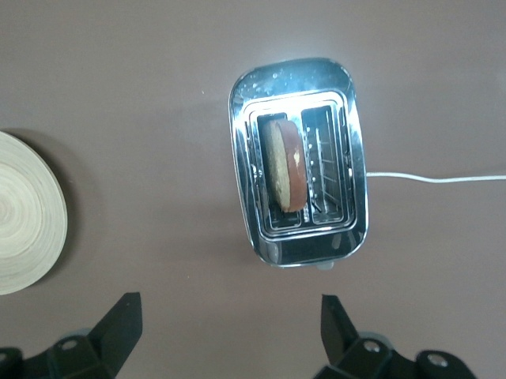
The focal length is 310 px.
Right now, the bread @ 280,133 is 20.2 centimetres from the gripper tips.
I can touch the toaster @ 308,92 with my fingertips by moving 7.5 centimetres right, 15.0 centimetres up and 20.5 centimetres forward.
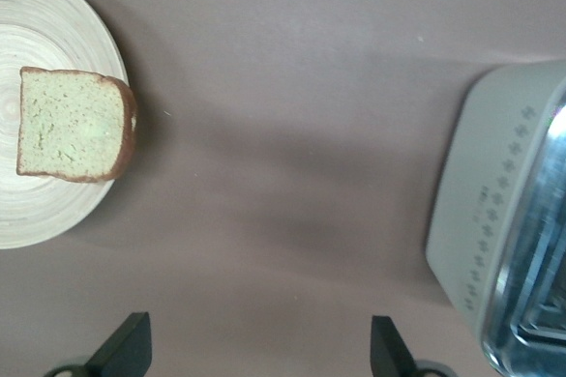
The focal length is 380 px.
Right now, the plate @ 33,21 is 42.9 centimetres from the gripper tips.
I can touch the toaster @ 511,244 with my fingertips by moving 16.9 centimetres right, 0.9 centimetres up and 9.9 centimetres forward.
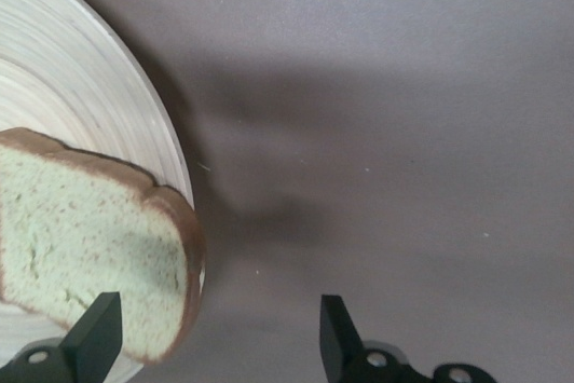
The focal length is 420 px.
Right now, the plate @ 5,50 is 19.6 centimetres from the gripper tips.
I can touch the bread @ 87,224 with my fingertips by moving 7.9 centimetres left, 1.5 centimetres up and 7.0 centimetres forward.
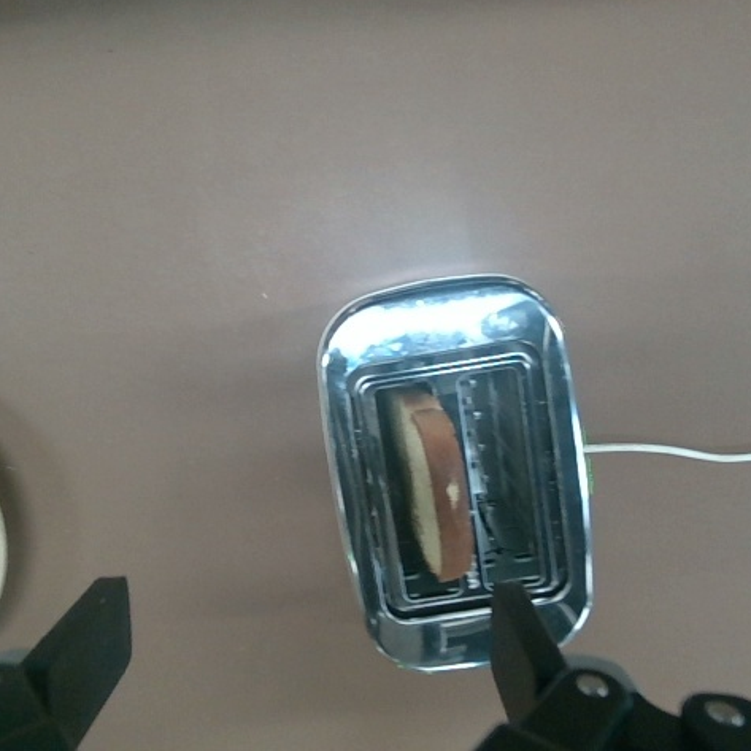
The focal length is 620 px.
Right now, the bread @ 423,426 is 18.5 centimetres from the gripper tips.
